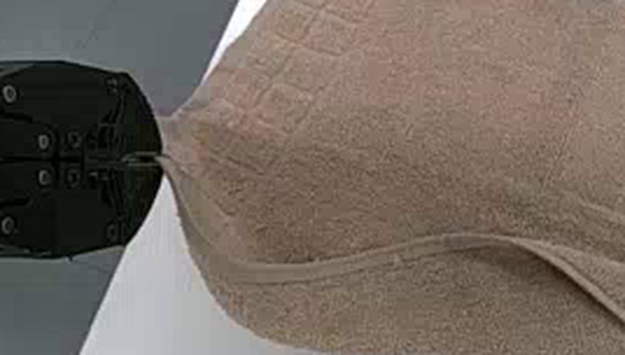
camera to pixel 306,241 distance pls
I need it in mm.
273 mm.
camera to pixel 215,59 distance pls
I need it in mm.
337 mm.
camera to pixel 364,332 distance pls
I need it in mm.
254 mm.
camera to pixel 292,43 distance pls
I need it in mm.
327 mm.
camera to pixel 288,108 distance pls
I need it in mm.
304 mm.
